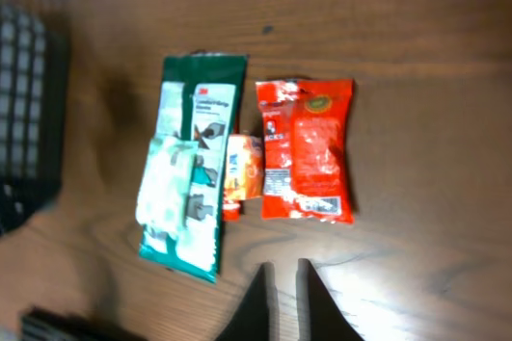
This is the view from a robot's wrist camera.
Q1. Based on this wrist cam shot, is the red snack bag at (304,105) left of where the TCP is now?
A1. no

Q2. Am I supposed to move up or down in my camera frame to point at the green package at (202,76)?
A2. up

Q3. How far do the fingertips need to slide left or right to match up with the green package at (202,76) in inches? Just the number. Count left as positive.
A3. +4

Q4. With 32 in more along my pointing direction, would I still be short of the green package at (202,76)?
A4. no

